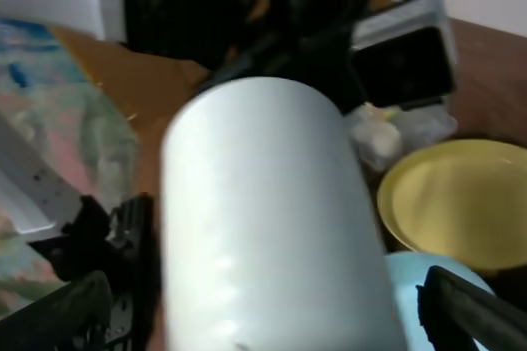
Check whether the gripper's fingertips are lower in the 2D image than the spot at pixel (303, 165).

yes

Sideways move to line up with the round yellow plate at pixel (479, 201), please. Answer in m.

right by 0.249 m

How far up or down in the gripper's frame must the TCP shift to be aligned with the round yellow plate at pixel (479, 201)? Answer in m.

down by 0.106 m

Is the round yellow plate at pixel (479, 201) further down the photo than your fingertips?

no

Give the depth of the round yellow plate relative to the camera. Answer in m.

0.368 m

